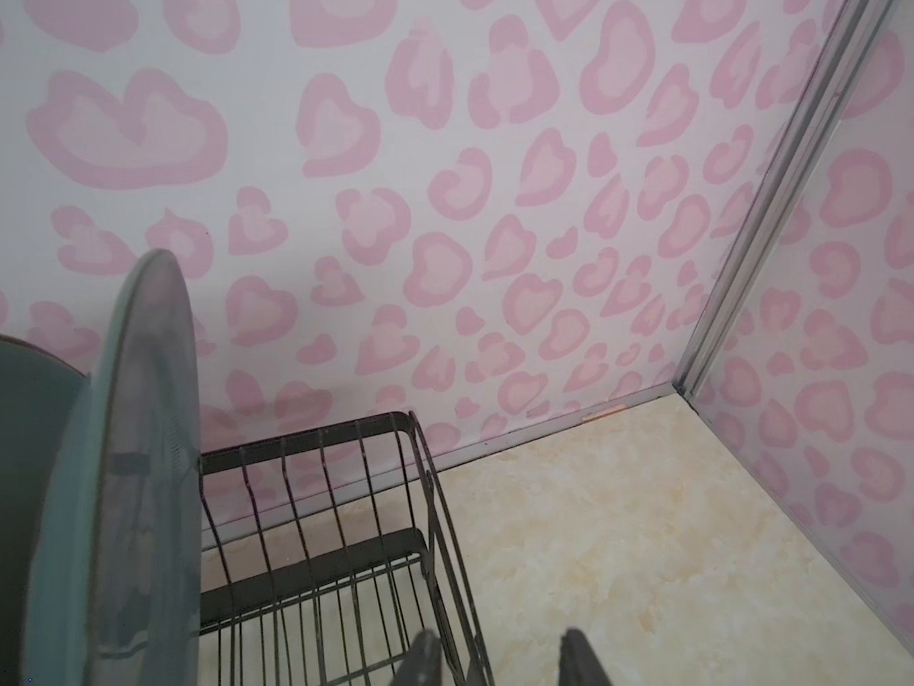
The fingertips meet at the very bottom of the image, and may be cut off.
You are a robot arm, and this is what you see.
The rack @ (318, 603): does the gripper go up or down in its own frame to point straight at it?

Down.

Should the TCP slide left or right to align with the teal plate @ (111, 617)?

Left.

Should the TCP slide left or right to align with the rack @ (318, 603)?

Left.

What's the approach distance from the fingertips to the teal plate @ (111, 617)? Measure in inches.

0.3 inches.

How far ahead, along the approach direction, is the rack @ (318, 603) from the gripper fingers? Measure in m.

0.244 metres.

